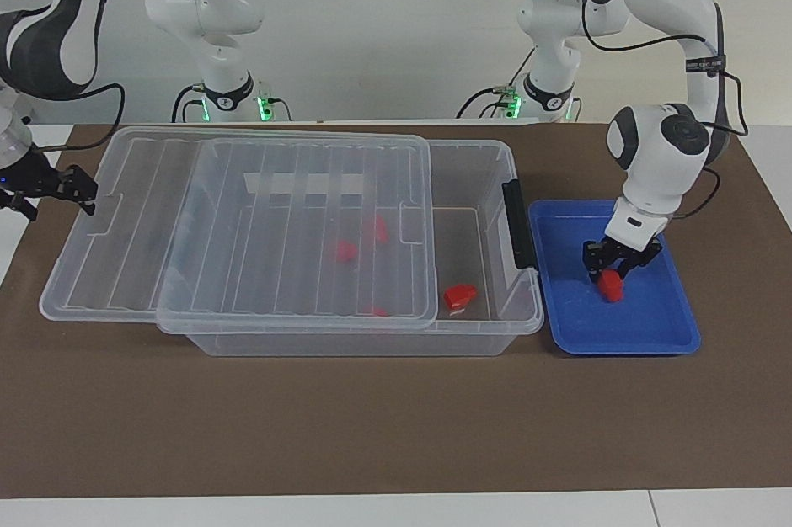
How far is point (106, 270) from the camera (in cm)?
79.1
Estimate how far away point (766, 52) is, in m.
1.889
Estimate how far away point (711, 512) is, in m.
0.779
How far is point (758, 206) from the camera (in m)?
1.129
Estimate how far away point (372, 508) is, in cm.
77.3
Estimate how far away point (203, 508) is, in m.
0.769
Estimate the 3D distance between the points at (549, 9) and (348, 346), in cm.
82.0
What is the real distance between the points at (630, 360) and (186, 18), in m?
1.107
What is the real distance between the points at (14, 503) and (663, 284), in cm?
114.1
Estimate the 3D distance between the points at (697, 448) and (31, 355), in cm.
112.5
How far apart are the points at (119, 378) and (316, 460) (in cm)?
36.9
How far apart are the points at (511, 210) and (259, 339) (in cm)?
50.0
